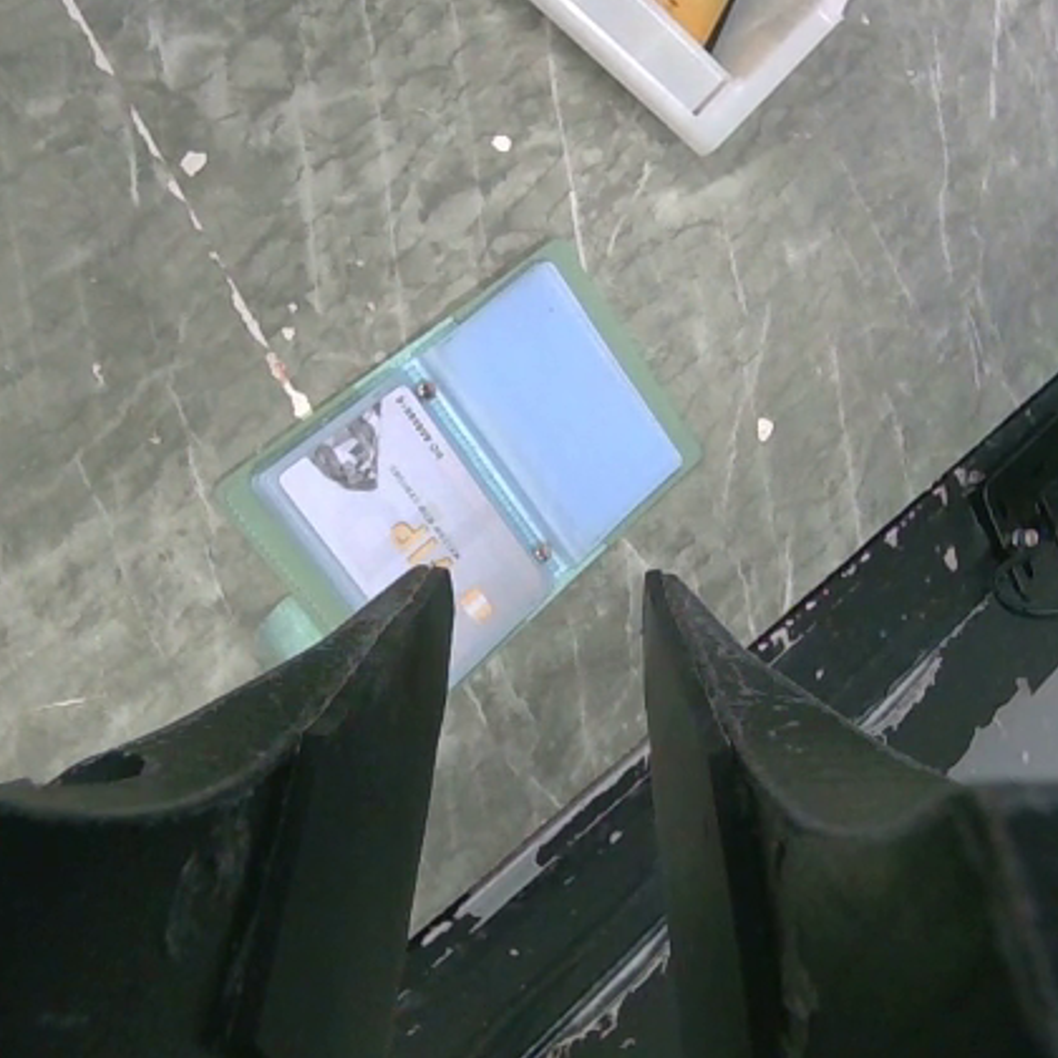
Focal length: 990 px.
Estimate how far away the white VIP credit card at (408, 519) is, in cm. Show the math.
Actual size ≈ 9.2 cm
Edge pixels: (336, 425), (500, 639)
Size in pixels = √((500 − 336)² + (639 − 425)²) = 270 px
Depth = focal length × actual size / size in pixels = 990 × 9.2 / 270 = 33.7 cm
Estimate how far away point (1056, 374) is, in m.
0.54
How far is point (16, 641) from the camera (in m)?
0.28
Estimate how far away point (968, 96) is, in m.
0.52
